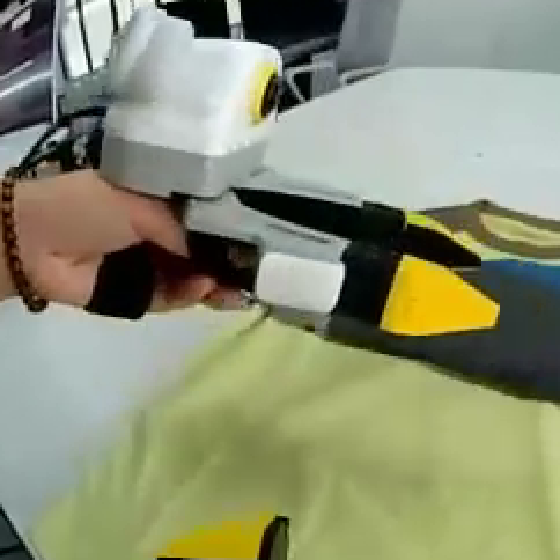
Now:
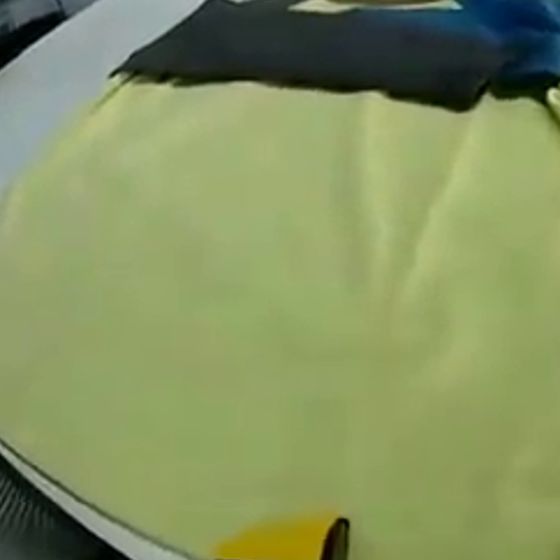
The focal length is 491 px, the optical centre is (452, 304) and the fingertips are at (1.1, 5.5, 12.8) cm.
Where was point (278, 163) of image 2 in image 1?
[469, 490]
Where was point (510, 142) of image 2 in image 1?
out of view
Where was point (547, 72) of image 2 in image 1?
out of view
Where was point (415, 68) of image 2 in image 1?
out of view
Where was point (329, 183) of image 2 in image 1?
[526, 525]
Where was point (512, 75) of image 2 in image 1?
out of view
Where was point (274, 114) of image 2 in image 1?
[450, 413]
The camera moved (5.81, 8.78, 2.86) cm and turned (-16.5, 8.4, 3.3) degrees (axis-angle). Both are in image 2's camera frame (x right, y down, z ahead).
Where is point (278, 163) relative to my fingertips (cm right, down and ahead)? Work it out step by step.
Match in image 1: (469, 490)
Lens distortion: too large to triangulate
Depth: about 21.2 cm
Right of the camera: about -8.1 cm
Down from the camera: about -6.6 cm
From the fingertips = (right, down, depth) - fingertips = (-8.1, -6.6, 21.2) - (1.1, 5.5, 12.8) = (-9.2, -12.1, 8.4) cm
Between the fingers? no
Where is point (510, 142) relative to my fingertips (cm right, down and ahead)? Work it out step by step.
Match in image 1: out of view, so can't triangulate
Depth: about 21.9 cm
Right of the camera: about 2.7 cm
Down from the camera: about -7.6 cm
From the fingertips = (right, down, depth) - fingertips = (2.7, -7.6, 21.9) - (1.1, 5.5, 12.8) = (1.6, -13.1, 9.1) cm
Between the fingers? no
